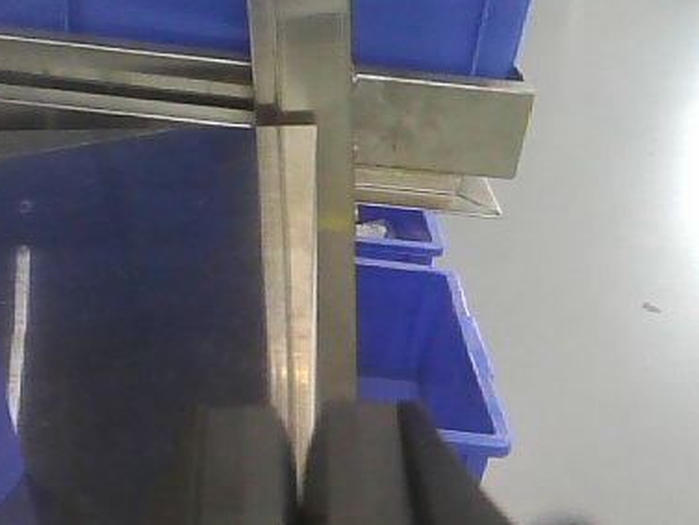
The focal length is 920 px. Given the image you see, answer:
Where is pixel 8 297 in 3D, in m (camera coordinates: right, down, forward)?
(-0.152, 0.016, 0.403)

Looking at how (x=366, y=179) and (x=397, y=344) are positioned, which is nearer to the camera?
(x=366, y=179)

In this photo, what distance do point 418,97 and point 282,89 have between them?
0.343 ft

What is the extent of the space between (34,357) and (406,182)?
0.386 meters

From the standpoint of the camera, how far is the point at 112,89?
2.061 ft

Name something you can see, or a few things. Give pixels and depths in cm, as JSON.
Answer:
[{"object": "floor crate", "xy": [423, 362], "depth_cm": 124.1}]

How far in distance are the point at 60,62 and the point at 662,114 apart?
2.275 metres

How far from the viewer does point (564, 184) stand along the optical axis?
222.0 centimetres

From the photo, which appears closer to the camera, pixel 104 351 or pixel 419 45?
pixel 104 351

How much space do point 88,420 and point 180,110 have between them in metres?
0.325

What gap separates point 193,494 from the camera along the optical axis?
97 millimetres

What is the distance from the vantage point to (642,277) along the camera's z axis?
1.843 metres

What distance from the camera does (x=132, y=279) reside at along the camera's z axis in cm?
41.8

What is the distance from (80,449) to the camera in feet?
1.036

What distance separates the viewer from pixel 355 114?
2.092ft

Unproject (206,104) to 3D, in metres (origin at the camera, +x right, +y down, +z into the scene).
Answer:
(-0.099, -0.110, 0.626)

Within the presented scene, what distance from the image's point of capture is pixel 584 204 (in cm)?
212.1

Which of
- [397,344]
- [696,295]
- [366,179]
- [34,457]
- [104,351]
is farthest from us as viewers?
[696,295]
